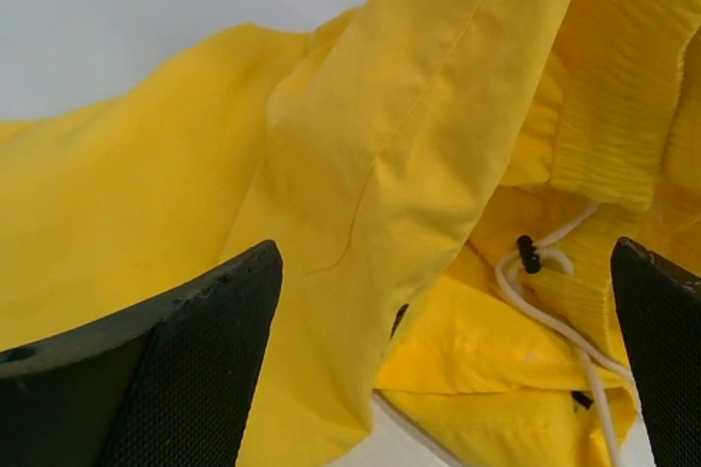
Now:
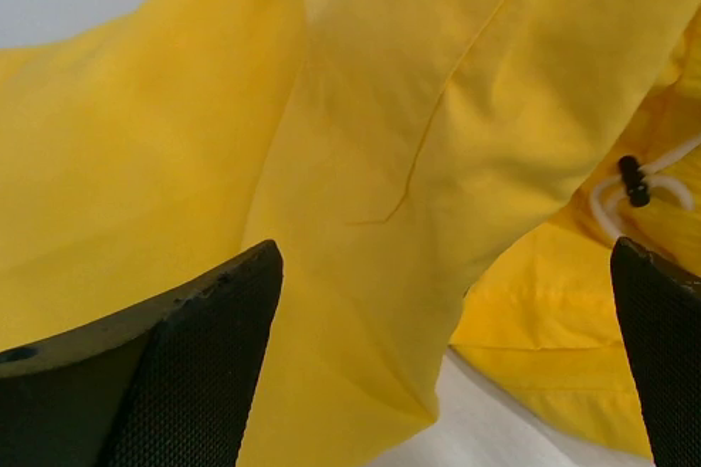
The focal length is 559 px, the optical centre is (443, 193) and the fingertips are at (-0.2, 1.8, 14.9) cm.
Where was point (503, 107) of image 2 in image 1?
[414, 174]
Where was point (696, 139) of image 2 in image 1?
[574, 222]
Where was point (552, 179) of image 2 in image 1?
[451, 225]
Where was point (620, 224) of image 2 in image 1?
[520, 291]
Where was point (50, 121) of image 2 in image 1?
[36, 181]
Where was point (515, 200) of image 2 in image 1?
[426, 238]
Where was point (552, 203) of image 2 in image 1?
[452, 242]
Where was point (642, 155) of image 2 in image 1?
[535, 235]
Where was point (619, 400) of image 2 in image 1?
[520, 432]
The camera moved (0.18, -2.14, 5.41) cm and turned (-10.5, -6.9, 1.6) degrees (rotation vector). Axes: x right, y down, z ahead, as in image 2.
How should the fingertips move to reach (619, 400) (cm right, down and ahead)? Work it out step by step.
Match in image 1: (520, 432)
Lens distortion: small
Without the rotation = (520, 432) rotated by (10.5, 6.9, -1.6) degrees = (589, 319)
Shift in y = 319 − 400 = -81 px
Pixels from centre = 319 − 193 = 126 px
Depth = (focal length × move down − pixels from centre × move ahead) ÷ shift = (559 × (-2.14) − 126 × 5.41) ÷ (-81) = (-1196.26 − 681.66) ÷ (-81) = -1877.92 ÷ (-81) = 23.2 cm
Right of the camera = (x − centre x) × depth ÷ focal length = (619 − 443) × 23.2 ÷ 559 = 7.3 cm
Down from the camera = (y − centre y) × depth ÷ focal length = (400 − 193) × 23.2 ÷ 559 = 8.6 cm
From the fingertips = (right, down, depth) − fingertips = (7.3, 8.6, 23.2) − (-0.2, 1.8, 14.9) = (7.5, 6.8, 8.3) cm
If I closed now, would that point be between the fingertips? no
